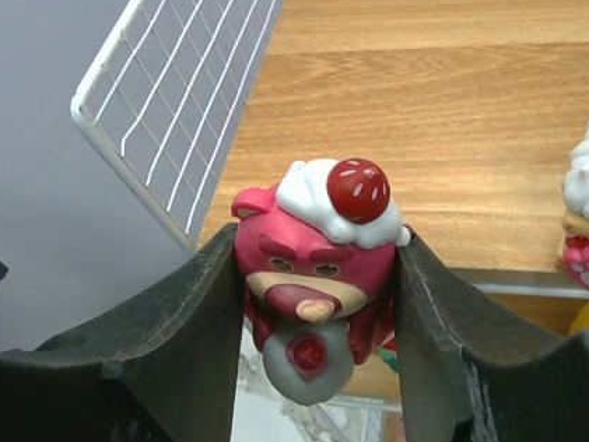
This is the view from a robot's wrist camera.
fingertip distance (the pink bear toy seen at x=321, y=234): 0.033 m
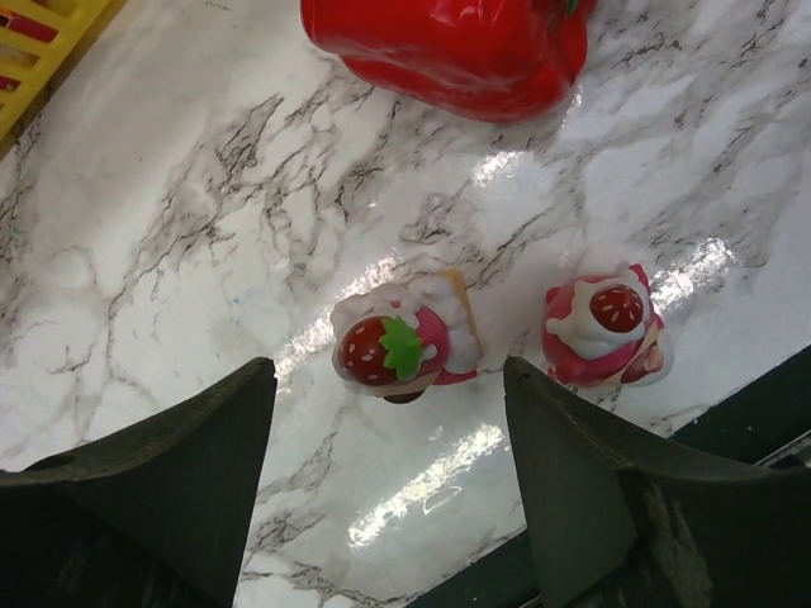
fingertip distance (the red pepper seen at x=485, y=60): 0.091 m
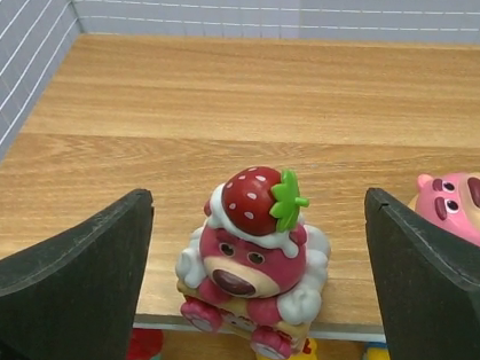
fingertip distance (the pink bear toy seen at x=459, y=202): 0.078 m
